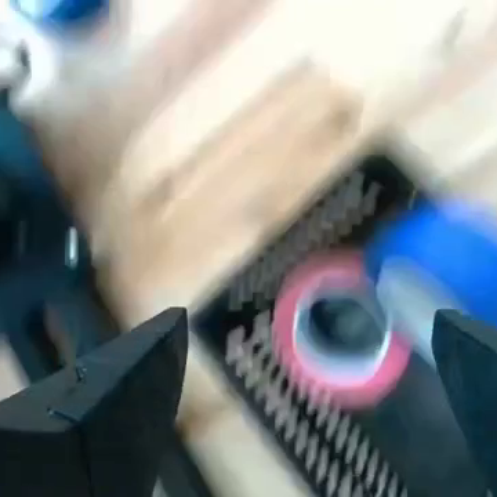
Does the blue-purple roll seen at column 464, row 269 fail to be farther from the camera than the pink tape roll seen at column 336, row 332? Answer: Yes.
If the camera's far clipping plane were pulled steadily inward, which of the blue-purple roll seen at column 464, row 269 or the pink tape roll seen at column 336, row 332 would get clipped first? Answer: The pink tape roll.
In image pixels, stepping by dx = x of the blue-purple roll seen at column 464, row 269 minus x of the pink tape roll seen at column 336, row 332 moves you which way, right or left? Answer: Right.
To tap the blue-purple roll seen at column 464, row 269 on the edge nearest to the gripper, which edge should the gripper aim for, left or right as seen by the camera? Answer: Left.
